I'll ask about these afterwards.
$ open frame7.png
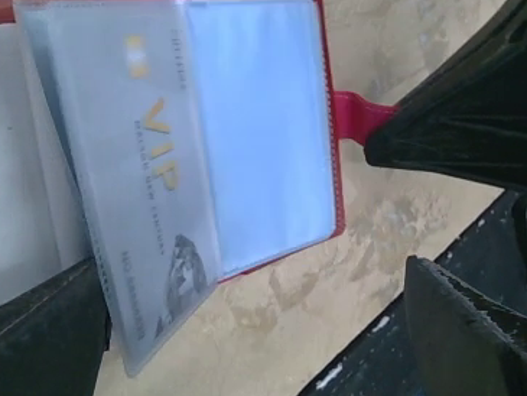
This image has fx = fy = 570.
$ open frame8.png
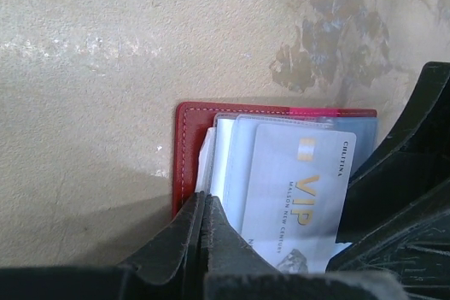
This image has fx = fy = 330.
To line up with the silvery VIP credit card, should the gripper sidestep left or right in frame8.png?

right

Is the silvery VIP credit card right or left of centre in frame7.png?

left

